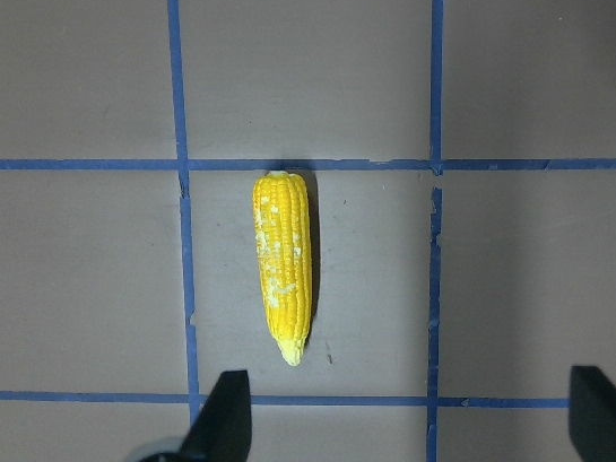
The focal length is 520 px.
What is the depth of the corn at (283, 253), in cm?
49.1
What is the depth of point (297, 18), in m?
0.47
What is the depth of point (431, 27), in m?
0.47
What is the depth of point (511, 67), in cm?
47.4
